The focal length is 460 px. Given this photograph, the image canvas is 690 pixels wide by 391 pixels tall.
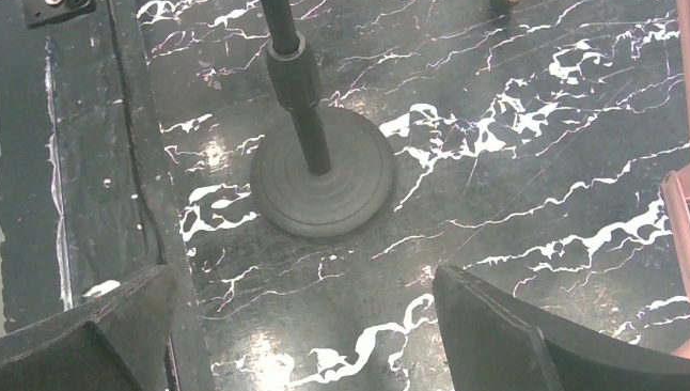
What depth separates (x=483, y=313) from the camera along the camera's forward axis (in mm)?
108

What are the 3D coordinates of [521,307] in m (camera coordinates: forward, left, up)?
(0.105, -0.039, -0.025)

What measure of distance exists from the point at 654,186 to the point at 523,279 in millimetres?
114

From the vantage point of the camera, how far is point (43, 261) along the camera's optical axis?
0.344m

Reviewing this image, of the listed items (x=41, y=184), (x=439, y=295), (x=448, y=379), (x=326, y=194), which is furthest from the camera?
(x=41, y=184)

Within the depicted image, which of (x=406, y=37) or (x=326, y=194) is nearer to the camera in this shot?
(x=326, y=194)

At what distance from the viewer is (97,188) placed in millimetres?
367

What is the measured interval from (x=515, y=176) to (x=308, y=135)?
0.522 feet

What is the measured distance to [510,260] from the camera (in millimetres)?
322

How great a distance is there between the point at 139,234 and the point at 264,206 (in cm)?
10.2

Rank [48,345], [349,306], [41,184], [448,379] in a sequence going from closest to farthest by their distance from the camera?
[48,345]
[448,379]
[349,306]
[41,184]

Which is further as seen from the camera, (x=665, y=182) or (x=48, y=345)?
(x=665, y=182)

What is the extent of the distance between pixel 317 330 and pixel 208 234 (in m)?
0.110

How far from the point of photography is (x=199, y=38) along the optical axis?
0.413 metres

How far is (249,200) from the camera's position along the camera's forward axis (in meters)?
0.352

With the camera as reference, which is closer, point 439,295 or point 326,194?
point 439,295

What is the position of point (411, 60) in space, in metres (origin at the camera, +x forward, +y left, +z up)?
(0.386, -0.054, 0.110)

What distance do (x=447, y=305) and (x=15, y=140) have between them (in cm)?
41.5

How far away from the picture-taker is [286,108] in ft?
0.804

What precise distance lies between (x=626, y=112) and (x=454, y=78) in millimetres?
126

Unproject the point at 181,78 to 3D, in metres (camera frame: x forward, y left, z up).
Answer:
(0.399, 0.144, 0.102)

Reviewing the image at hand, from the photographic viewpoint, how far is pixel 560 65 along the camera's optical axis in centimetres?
37.5

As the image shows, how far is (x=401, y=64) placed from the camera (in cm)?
38.6
